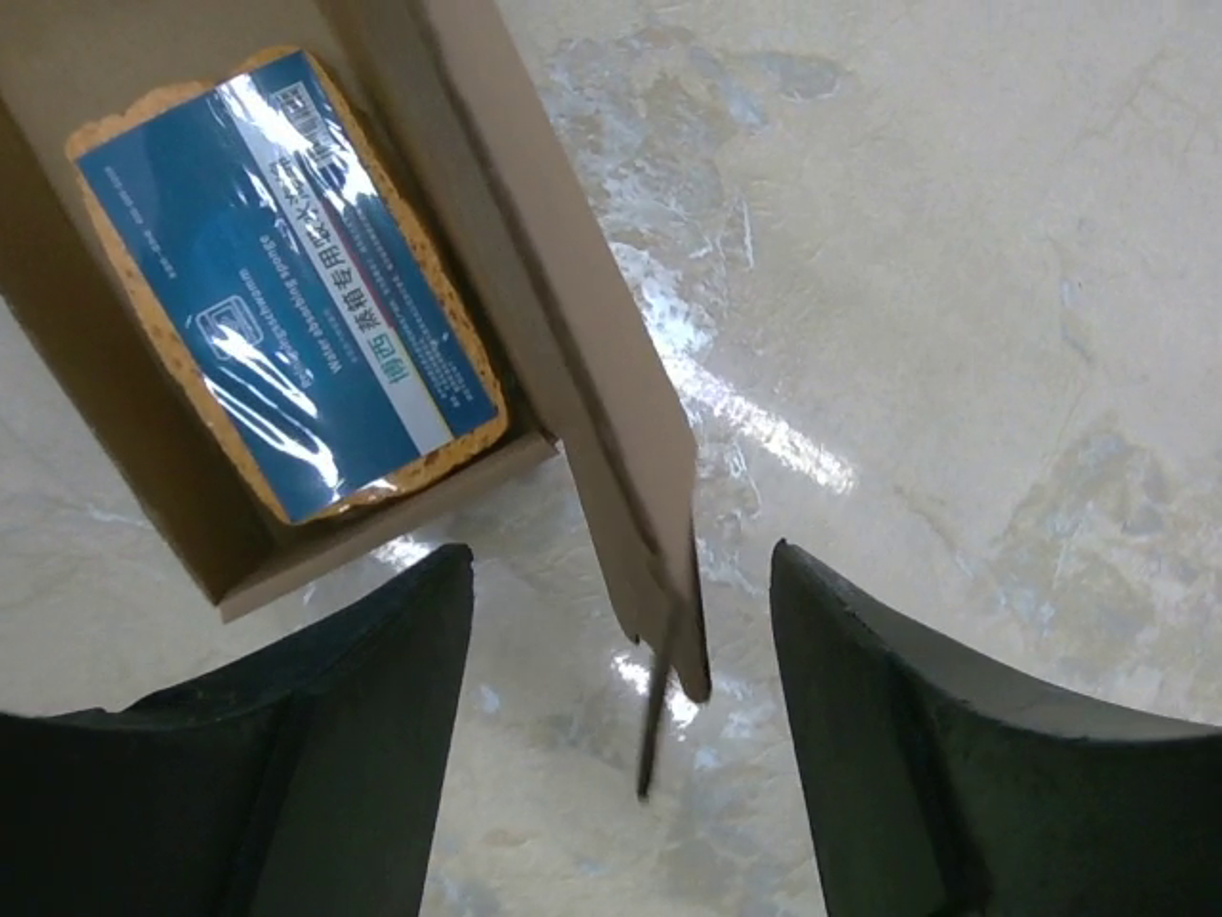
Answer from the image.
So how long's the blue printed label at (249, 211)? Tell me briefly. Roughly 9.9 cm.
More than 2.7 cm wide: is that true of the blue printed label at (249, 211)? yes
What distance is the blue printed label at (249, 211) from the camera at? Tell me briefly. Somewhere near 18.1 cm.
